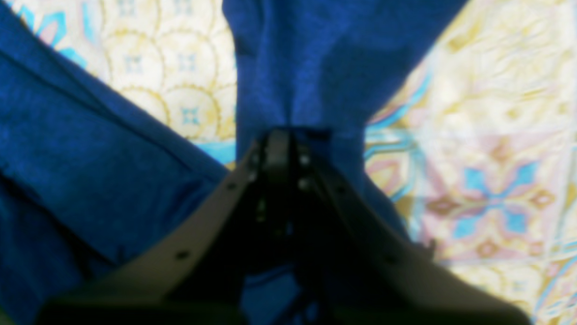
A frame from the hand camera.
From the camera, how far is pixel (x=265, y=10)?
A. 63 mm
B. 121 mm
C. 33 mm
B
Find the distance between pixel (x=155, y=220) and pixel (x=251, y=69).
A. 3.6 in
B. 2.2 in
A
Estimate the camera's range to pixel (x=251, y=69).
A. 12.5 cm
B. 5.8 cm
A
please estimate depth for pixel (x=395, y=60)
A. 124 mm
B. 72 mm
A
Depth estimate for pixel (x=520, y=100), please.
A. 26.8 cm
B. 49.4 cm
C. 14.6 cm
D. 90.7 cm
C
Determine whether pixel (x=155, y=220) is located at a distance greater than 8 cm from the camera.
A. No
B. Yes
B
